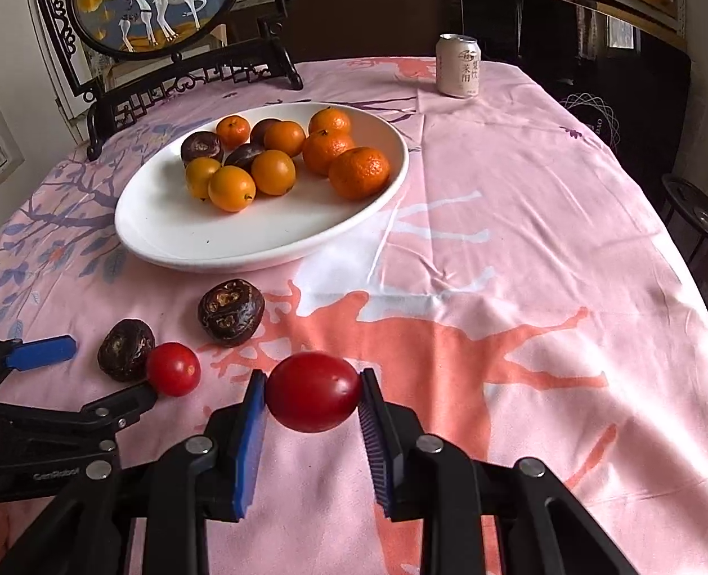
Operator: Which is farther from the spot the photo was taken from, the drink can at [458, 66] or the dark fruit at [126, 348]?
Robot: The drink can is deeper.
Operator: camera to the pink patterned tablecloth at [518, 263] distance pls
I need it in inches.
Robot: Approximately 8.6 inches.
Operator: How far off is the drink can at [458, 66] from the dark fruit at [126, 348]? I need it in inches.
Robot: 19.5 inches
Operator: Is the distance from the camera to the surface at [354, 475] greater than the distance to the surface at [40, 221]?
Robot: nope
Operator: Which sits closer to the camera, the surface at [514, 142] or the surface at [353, 556], in this frame?
Robot: That would be the surface at [353, 556].
Operator: Roughly how far is the pink patterned tablecloth at [518, 263] from the surface at [514, 142] in the actual scene? I need it in inches.
Robot: Straight line: 7.3 inches.
Operator: Given the surface at [30, 308] and the surface at [177, 106], return the one farther from the camera.
Robot: The surface at [177, 106] is the farther one.
Operator: Please compute the straight-line distance between the surface at [304, 97] and the surface at [177, 106]. I need it in inches.
Robot: That's roughly 10.5 inches.
